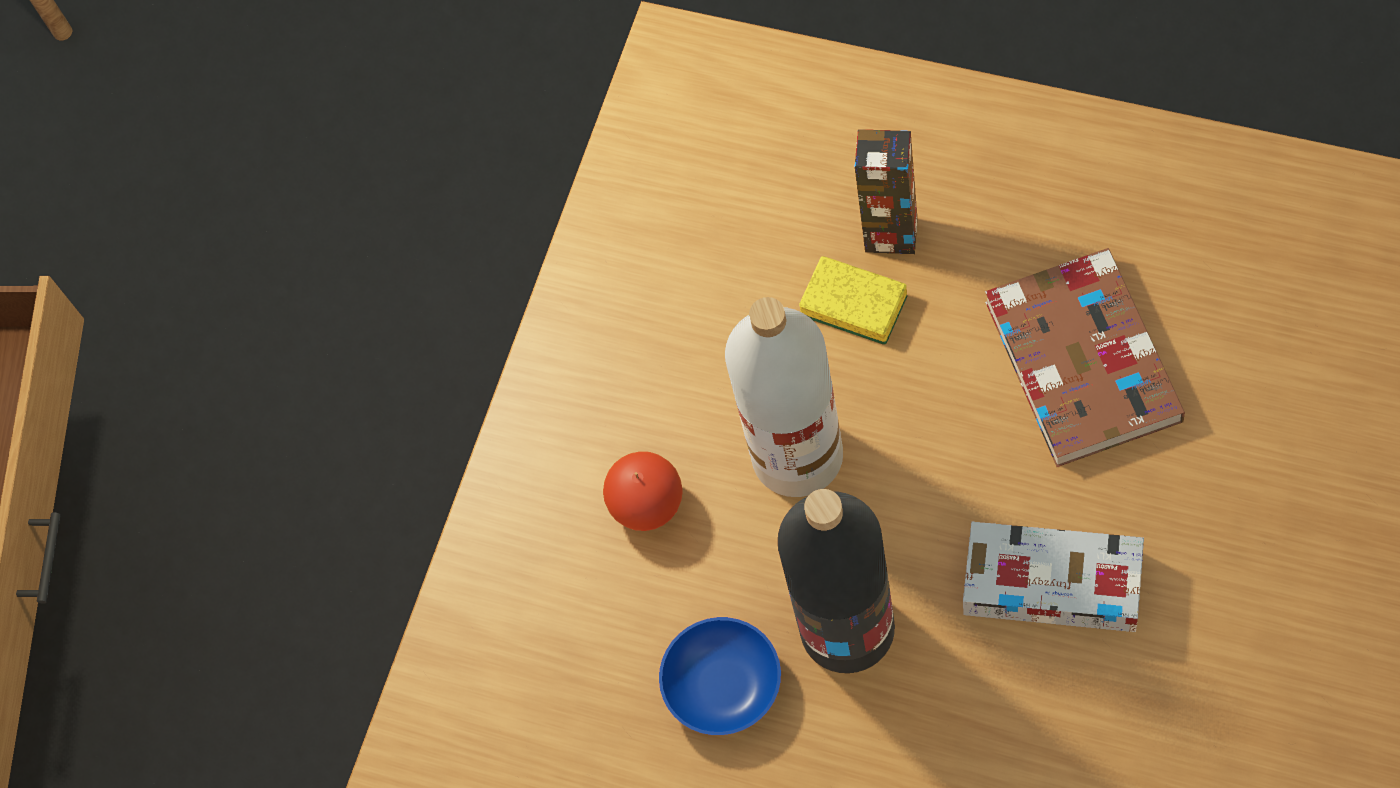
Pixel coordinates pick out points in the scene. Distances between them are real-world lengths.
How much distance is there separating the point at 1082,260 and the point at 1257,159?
0.697 ft

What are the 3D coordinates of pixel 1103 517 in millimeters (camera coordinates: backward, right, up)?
(-2256, 375, -115)

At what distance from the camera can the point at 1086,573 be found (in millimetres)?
2194

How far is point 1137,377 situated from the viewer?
2.283 metres

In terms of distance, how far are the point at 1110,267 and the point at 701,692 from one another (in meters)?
0.567

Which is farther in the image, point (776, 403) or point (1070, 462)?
point (1070, 462)

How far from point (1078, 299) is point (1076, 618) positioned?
1.050 ft

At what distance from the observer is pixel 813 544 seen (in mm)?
1987

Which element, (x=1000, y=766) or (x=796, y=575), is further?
(x=1000, y=766)

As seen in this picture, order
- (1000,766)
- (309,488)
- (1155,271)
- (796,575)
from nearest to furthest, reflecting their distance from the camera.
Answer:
(796,575) → (1000,766) → (1155,271) → (309,488)

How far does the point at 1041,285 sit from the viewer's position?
7.653 feet

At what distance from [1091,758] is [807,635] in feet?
0.906

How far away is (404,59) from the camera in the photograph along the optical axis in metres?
3.381

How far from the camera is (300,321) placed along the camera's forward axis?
3233mm

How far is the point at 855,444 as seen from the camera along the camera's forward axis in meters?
2.316

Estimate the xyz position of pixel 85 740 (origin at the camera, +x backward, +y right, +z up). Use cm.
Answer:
(-302.8, -76.7, -43.2)

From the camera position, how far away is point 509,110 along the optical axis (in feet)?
10.915
